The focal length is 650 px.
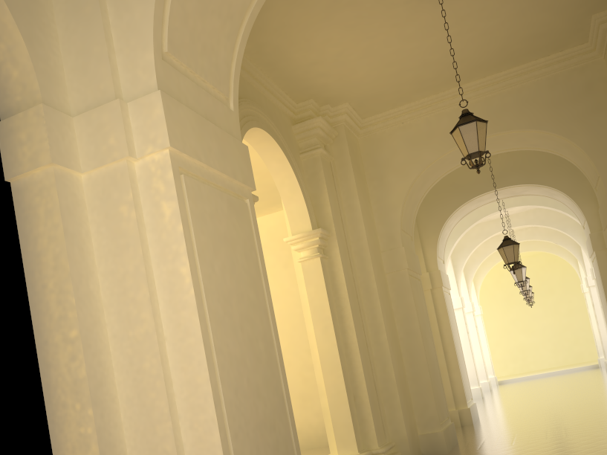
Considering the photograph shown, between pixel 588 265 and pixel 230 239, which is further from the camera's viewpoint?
pixel 588 265

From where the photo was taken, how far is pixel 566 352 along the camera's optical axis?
35.7 meters

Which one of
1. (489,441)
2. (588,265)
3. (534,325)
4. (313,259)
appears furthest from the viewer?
(534,325)

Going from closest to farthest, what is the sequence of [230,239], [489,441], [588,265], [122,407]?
1. [122,407]
2. [230,239]
3. [489,441]
4. [588,265]

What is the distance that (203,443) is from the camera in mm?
4310

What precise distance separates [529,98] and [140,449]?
1028 cm

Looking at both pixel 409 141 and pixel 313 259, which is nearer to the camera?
pixel 313 259

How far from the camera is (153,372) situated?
442 cm

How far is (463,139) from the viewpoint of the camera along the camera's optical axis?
29.2ft

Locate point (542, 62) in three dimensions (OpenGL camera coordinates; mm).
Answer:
(4197, 2836, -12226)

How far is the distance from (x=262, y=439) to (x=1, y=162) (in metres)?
2.79

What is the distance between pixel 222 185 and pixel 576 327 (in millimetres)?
34607

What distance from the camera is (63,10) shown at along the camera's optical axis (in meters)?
5.15

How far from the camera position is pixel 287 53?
1018 centimetres

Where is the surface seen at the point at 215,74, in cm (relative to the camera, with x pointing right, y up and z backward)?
(-76, 129, -583)

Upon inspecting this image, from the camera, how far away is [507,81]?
12447mm

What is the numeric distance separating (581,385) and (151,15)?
69.0 ft

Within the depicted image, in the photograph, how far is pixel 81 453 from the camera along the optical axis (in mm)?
4178

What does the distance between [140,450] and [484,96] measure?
10198 millimetres

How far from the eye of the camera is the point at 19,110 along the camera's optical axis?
477cm

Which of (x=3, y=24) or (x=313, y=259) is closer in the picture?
(x=3, y=24)

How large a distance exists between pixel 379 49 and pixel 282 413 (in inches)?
272

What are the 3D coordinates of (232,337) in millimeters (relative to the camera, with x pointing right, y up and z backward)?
(-537, -834, -4877)
